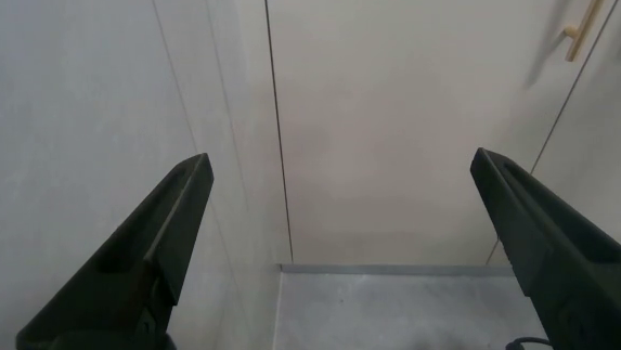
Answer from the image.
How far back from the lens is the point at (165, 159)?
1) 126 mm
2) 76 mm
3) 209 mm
3)
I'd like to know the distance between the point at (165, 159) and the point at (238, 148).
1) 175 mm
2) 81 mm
1)
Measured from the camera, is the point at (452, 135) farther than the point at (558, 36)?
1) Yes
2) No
1)
